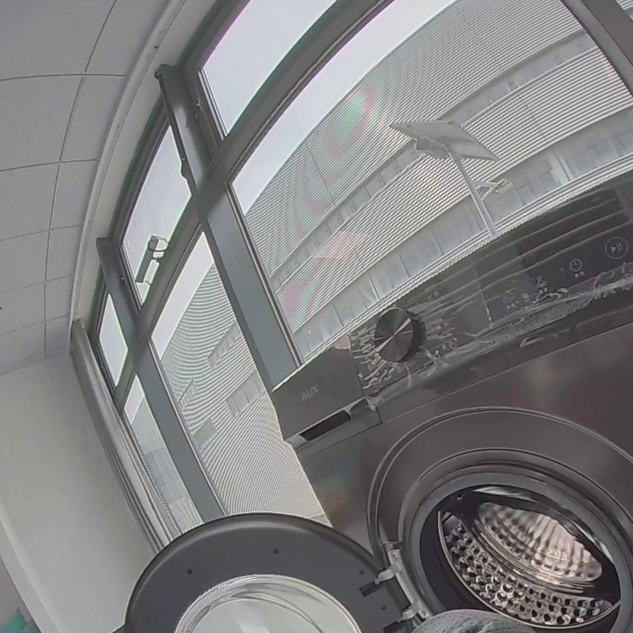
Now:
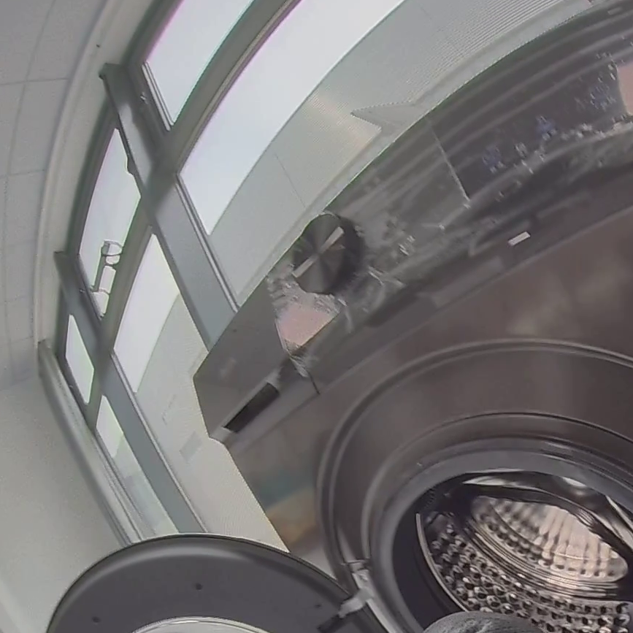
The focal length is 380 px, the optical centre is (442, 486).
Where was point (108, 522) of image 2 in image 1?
[126, 495]
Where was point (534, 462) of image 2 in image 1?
[522, 482]
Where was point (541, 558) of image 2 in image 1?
[533, 559]
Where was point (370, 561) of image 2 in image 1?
[402, 542]
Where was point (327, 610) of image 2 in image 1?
[368, 576]
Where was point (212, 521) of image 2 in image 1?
[229, 498]
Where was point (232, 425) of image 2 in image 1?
[306, 434]
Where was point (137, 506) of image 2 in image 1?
[155, 482]
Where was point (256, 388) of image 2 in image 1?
[333, 412]
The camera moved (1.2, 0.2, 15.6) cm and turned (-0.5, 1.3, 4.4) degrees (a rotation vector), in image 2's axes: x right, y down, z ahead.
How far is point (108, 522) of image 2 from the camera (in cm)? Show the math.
Same point in image 1: (126, 495)
Lens distortion: too large to triangulate
Depth by eye ≈ 281.5 cm
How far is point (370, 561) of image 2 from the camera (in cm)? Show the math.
Same point in image 1: (402, 542)
Lens distortion: small
Without the rotation = (402, 542) rotated by (0.5, -1.3, -4.4) degrees = (398, 542)
Shift in x = 398 − 370 = 28 px
Pixels from centre = 398 − 442 = -44 px
Depth = (focal length × move right − pixels from centre × move ahead) / shift = (380 × 1.2 − (-44) × 15.6) / 28 = (456 − (-686.4)) / 28 = 1142.4 / 28 = 40.8 cm
